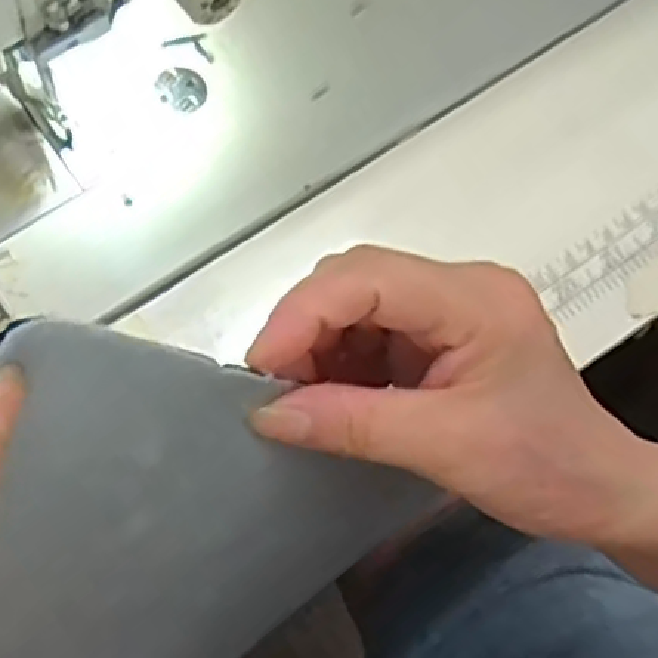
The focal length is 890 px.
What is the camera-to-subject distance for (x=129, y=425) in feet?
0.727

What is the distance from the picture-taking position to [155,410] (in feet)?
0.738

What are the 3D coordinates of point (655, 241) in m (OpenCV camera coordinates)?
(0.132, -0.034, 0.388)

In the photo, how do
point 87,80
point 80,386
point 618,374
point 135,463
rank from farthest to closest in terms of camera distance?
point 618,374 > point 87,80 > point 135,463 > point 80,386

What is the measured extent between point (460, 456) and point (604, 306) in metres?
0.156

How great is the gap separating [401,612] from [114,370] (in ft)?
1.296

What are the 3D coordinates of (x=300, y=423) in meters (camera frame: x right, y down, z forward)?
(-0.008, 0.027, 0.250)

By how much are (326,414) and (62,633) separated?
0.108 meters

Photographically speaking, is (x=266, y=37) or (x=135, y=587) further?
(x=266, y=37)

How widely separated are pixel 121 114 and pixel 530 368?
0.224 m

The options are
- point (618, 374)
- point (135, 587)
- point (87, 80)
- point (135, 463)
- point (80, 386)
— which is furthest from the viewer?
point (618, 374)

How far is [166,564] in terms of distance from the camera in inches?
10.40

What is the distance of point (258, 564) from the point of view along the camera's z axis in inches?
11.65

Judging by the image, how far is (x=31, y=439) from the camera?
201mm

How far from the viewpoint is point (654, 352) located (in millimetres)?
707

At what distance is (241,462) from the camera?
0.255m

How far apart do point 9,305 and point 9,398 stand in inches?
6.99

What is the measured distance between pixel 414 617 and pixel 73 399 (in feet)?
1.266

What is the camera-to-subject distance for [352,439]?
248 mm

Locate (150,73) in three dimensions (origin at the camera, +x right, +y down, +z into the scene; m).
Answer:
(-0.079, -0.110, 0.392)

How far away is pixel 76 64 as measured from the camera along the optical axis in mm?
385

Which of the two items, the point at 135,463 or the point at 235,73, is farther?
the point at 235,73

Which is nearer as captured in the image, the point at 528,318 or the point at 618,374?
the point at 528,318
